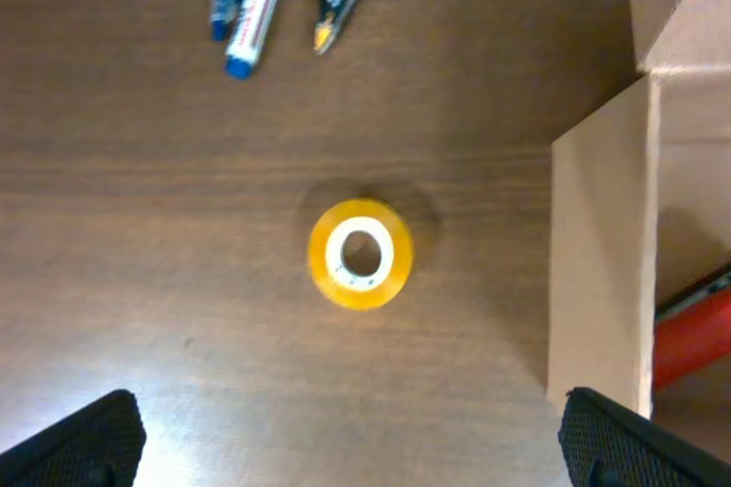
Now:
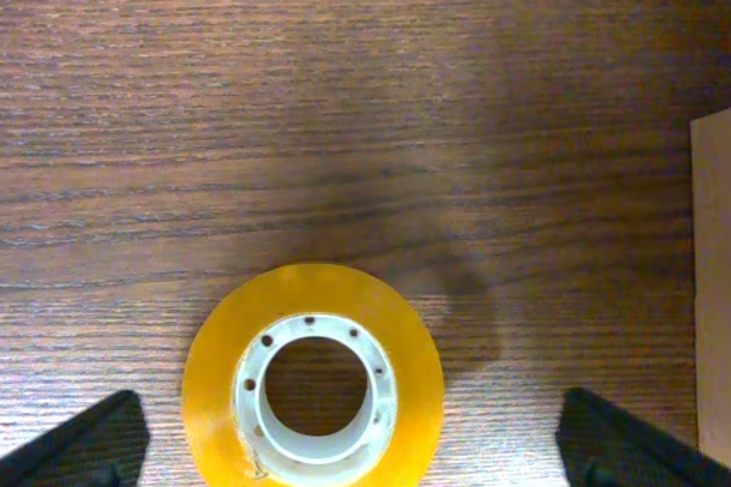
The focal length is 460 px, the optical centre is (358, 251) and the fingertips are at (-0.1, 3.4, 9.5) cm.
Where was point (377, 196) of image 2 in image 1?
[393, 175]
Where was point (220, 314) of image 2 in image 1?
[323, 219]
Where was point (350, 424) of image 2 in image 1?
[374, 270]
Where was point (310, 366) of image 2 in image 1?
[359, 249]
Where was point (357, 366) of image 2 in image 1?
[380, 249]
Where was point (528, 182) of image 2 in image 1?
[467, 170]
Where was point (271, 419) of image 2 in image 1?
[342, 263]
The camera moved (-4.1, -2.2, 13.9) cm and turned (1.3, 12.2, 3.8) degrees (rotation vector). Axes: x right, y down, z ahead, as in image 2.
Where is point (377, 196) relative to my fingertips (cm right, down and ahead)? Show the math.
Same point in image 1: (393, 175)
Lens distortion: small
With the camera's turn undone = (393, 175) rotated by (-1.3, -12.2, -3.8) degrees = (290, 186)
Shift in x = 290 − 377 = -87 px
Pixels from centre = 290 − 358 = -68 px
Depth = (focal length × move right − pixels from centre × move ahead) ÷ shift = (460 × (-4.1) − (-68) × 13.9) ÷ (-87) = (-1886 − (-945.2)) ÷ (-87) = -940.8 ÷ (-87) = 10.8 cm
Right of the camera = (x − centre x) × depth ÷ focal length = (377 − 358) × 10.8 ÷ 460 = 0.4 cm
Down from the camera = (y − centre y) × depth ÷ focal length = (196 − 251) × 10.8 ÷ 460 = -1.3 cm
Offset = (right, down, depth) − fingertips = (0.4, -1.3, 10.8) − (-0.1, 3.4, 9.5) = (0.5, -4.7, 1.3) cm
Between the fingers? no
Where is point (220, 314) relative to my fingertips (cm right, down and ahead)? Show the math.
Same point in image 1: (323, 219)
Lens distortion: small
With the camera's turn undone = (323, 219) rotated by (-1.3, -12.2, -3.8) degrees = (220, 234)
Shift in y = 234 − 314 = -80 px
Pixels from centre = 234 − 251 = -17 px
Depth = (focal length × move down − pixels from centre × move ahead) ÷ shift = (460 × (-2.2) − (-17) × 13.9) ÷ (-80) = (-1012 − (-236.3)) ÷ (-80) = -775.7 ÷ (-80) = 9.7 cm
Right of the camera = (x − centre x) × depth ÷ focal length = (220 − 358) × 9.7 ÷ 460 = -2.9 cm
Down from the camera = (y − centre y) × depth ÷ focal length = (314 − 251) × 9.7 ÷ 460 = 1.3 cm
Offset = (right, down, depth) − fingertips = (-2.9, 1.3, 9.7) − (-0.1, 3.4, 9.5) = (-2.8, -2.1, 0.2) cm
Between the fingers? maybe
